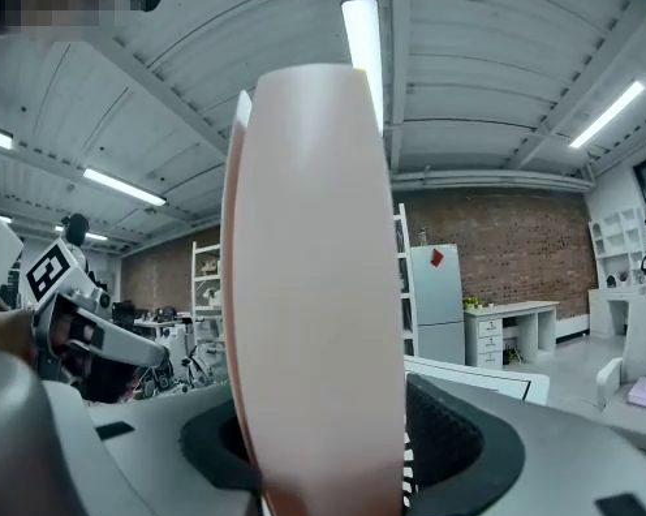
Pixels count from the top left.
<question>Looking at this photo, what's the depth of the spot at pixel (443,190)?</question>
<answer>104.3 in</answer>
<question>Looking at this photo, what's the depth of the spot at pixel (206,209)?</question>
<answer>141.2 in</answer>
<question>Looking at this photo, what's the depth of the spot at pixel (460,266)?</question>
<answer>94.2 in</answer>
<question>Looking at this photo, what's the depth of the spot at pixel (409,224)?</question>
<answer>107.1 in</answer>
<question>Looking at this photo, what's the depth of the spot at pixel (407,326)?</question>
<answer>87.8 in</answer>
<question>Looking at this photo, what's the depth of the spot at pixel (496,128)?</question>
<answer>67.7 in</answer>
